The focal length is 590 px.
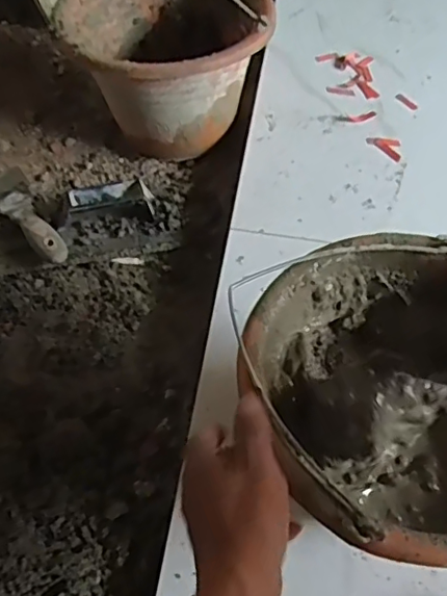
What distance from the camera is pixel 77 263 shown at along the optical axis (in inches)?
28.78

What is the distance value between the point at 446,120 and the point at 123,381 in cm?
55.2

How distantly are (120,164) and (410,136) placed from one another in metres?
0.39

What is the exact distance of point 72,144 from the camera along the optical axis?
85.6 cm

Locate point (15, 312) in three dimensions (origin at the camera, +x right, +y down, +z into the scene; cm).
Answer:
(-24.0, 1.8, 69.8)

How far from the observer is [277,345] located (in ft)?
1.52

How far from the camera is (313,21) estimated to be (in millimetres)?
937

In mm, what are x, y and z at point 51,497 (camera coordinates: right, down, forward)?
(-164, 191, 561)

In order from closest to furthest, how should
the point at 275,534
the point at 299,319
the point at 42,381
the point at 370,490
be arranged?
the point at 275,534 < the point at 370,490 < the point at 299,319 < the point at 42,381

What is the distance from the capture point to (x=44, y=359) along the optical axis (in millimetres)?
669

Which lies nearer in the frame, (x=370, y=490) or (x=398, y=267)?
(x=370, y=490)

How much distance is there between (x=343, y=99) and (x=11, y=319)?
524 millimetres

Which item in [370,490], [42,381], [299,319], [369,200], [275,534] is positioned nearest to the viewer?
[275,534]

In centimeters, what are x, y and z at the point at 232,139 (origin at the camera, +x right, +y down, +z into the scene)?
(1.3, -21.4, 83.0)

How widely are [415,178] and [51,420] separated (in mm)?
522

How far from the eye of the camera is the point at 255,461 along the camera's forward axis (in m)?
0.32

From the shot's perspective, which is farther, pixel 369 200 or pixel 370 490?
pixel 369 200

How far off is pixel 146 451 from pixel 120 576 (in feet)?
0.40

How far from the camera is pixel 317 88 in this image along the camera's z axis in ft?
2.76

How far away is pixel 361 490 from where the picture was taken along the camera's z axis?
1.355ft

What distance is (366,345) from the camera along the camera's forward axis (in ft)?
1.68

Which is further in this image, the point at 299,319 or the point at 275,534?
the point at 299,319

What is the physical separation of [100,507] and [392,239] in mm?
365
